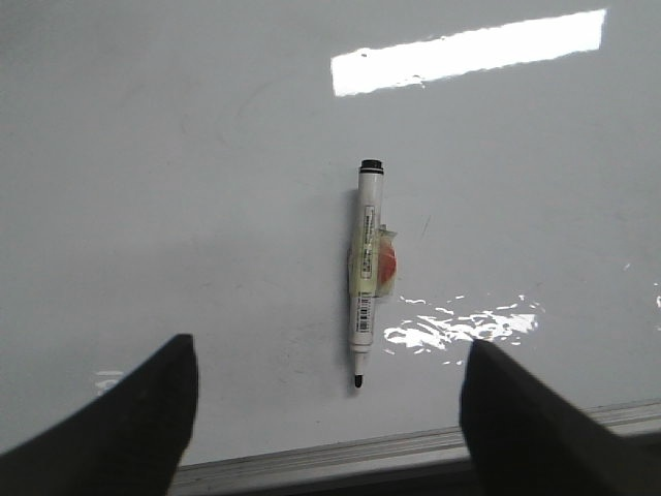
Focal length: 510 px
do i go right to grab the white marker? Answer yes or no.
yes
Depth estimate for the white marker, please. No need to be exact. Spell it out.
thirty-one centimetres
